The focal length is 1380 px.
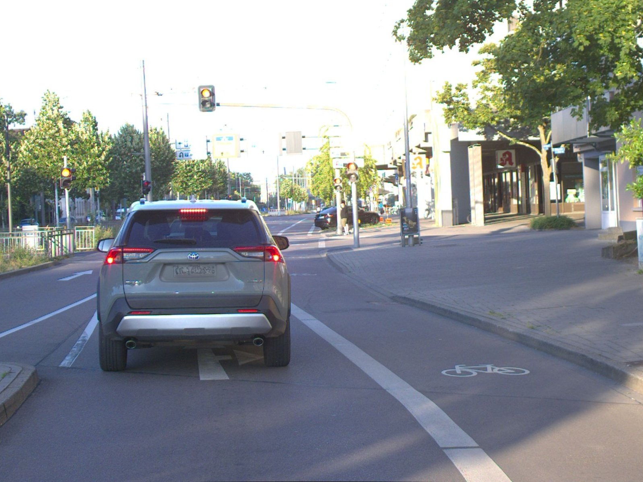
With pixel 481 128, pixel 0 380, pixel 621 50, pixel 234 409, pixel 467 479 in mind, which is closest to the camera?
pixel 467 479

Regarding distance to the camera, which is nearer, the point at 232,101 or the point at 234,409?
the point at 234,409

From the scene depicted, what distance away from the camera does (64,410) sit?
1088cm

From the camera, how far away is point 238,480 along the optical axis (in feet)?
26.2

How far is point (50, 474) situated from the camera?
8202 millimetres

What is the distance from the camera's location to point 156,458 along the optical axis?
28.4 feet

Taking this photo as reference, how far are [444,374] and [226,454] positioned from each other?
174 inches

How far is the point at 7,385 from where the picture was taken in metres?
11.4

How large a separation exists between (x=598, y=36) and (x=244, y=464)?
17.7 meters

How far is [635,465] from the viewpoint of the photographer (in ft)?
27.6

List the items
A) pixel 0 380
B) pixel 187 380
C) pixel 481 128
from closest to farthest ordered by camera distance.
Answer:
pixel 0 380 → pixel 187 380 → pixel 481 128

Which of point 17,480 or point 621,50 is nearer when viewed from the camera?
point 17,480

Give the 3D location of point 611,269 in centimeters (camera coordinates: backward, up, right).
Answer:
(-2590, -54, 544)

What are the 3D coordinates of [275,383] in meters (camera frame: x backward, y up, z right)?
(-12.39, -1.28, -0.41)

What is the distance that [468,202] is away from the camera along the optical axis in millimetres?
75169

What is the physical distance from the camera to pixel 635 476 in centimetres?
793

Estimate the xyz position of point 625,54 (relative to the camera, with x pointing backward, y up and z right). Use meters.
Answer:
(-25.42, 3.42, 5.60)

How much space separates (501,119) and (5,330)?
4791 centimetres

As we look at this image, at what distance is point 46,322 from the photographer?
1983 cm

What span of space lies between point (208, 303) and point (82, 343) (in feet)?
15.0

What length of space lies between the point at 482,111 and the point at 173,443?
58158 mm

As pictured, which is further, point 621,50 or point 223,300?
point 621,50

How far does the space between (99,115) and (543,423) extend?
5982cm
